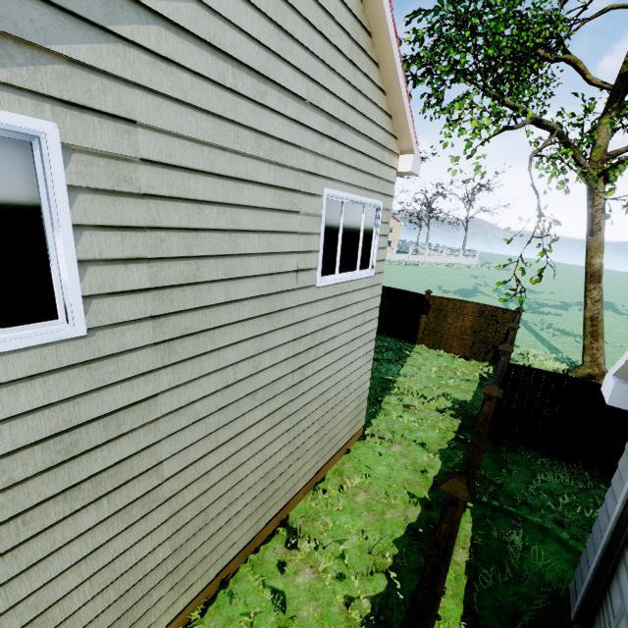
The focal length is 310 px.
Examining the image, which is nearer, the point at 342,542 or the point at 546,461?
the point at 342,542

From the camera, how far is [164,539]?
3.37 m

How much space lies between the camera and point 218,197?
3014mm

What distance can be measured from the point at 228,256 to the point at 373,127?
3534mm

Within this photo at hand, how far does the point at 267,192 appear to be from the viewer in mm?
3523

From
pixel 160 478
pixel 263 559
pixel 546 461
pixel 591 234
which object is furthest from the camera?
pixel 591 234

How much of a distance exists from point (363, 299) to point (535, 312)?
23441 millimetres

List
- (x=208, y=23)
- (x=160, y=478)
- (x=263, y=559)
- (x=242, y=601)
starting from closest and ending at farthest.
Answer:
(x=208, y=23)
(x=160, y=478)
(x=242, y=601)
(x=263, y=559)

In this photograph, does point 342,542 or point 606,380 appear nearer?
point 606,380

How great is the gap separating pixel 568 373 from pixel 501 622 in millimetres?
10998

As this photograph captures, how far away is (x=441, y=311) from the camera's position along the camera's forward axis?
13.6 metres

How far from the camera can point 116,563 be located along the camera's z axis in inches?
117

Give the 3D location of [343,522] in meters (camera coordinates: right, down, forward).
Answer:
(0.52, 3.65, 5.49)

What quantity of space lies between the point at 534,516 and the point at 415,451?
2.36m

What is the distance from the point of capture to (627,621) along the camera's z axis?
300 centimetres

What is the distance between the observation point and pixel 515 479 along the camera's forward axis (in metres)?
6.75

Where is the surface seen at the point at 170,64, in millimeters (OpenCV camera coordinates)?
(-1112, -1932, 2430)

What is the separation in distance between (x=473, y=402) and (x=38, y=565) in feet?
33.4

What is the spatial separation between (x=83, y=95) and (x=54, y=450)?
98.3 inches

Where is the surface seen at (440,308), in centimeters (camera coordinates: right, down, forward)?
(544, -23, 1355)

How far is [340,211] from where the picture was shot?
4.91m

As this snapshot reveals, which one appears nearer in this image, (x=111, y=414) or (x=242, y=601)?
(x=111, y=414)

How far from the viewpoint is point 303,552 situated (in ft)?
16.1
